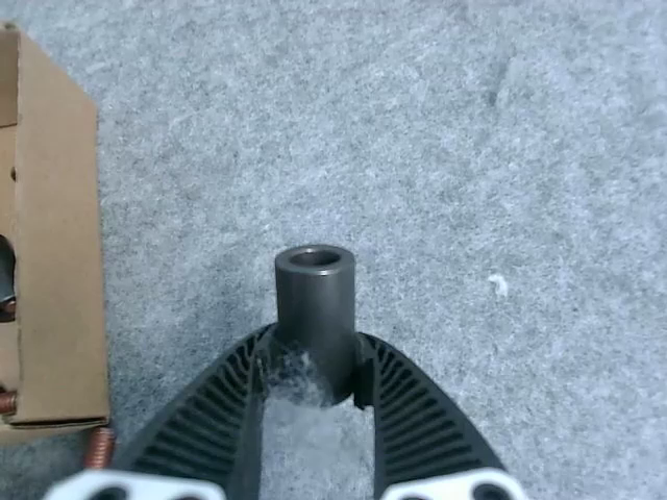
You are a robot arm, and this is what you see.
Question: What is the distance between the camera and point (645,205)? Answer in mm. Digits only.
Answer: 182

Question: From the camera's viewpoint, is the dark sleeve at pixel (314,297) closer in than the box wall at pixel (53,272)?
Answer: Yes

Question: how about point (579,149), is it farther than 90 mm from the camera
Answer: Yes

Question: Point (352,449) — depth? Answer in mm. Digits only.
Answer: 168

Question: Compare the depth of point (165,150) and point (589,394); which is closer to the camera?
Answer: point (589,394)

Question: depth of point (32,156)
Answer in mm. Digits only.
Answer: 168

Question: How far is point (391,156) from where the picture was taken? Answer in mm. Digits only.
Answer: 200

